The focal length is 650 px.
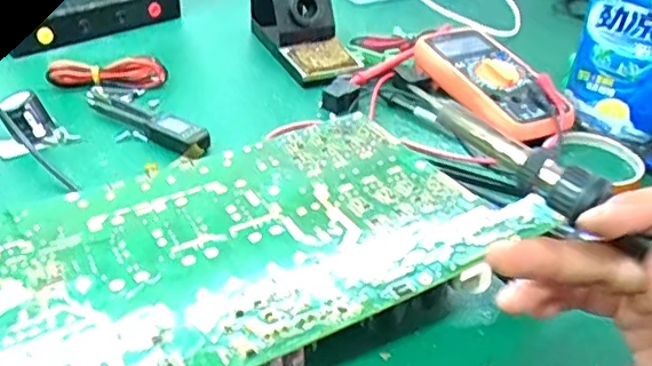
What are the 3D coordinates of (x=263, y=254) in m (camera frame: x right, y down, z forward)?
(-0.037, 0.042, 0.385)

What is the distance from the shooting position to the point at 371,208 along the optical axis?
1.358 feet

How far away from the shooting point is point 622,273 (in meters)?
0.25

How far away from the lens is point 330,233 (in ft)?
1.31

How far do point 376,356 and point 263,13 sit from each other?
1.594ft

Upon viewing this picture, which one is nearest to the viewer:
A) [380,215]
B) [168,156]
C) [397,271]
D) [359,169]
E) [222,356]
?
[222,356]

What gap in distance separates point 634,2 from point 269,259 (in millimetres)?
367

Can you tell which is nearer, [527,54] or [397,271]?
[397,271]

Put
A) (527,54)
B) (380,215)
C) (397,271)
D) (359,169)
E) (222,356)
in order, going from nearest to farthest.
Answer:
(222,356) → (397,271) → (380,215) → (359,169) → (527,54)

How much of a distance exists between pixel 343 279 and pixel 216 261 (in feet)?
0.26

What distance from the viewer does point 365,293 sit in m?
0.35

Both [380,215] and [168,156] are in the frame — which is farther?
[168,156]

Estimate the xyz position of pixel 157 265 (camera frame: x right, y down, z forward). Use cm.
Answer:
(-9.8, 4.8, 37.9)

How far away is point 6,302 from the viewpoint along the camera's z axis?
35.6cm

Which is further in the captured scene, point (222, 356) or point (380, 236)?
point (380, 236)

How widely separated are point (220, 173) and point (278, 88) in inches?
8.88

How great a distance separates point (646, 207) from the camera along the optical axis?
22.4 cm

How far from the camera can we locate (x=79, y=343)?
0.33m

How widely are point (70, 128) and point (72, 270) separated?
0.24m

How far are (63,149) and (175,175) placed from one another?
15.2 cm

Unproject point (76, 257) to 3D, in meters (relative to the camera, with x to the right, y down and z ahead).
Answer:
(-0.149, 0.045, 0.388)

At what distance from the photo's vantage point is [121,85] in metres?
0.65

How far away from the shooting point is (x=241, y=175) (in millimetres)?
456
